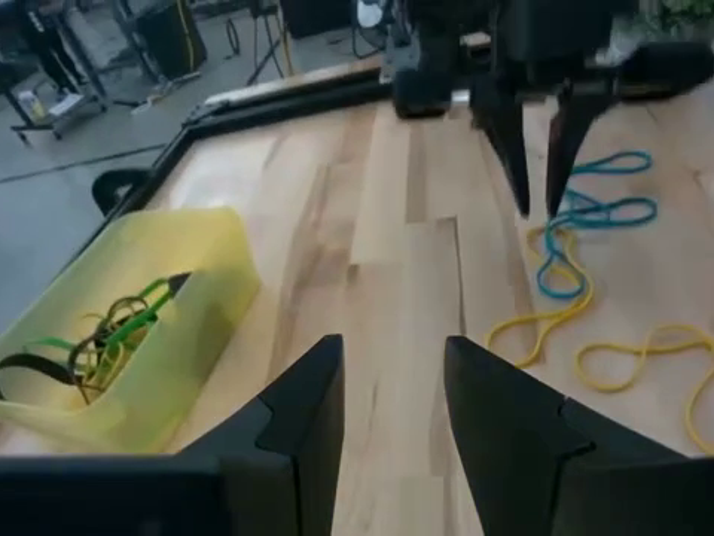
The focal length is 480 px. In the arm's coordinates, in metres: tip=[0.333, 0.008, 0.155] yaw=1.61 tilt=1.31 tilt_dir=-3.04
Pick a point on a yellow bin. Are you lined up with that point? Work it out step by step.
Yellow bin: pixel (158, 244)
Going straight down, the gripper lands: below the image
Gap right in the image ≈ -0.205 m
Gap up in the image ≈ 0.270 m
Image right, in the arm's axes = (cos(yaw), sin(yaw)) = (cos(1.61), sin(1.61)) = (-0.039, 0.999)
Image up, in the arm's axes = (-sin(yaw), cos(yaw)) = (-0.999, -0.039)
Move = gap right × image right + gap up × image up = -0.205 × (-0.039, 0.999) + 0.270 × (-0.999, -0.039) = (-0.262, -0.215) m
Target = tip + move = (0.333, 0.008) + (-0.262, -0.215) = (0.071, -0.207) m
Distance to move = √((-0.262)² + (-0.215)²) = 0.339 m
Lined up (within 0.02 m)? 0.339 ≥ 0.02, so no
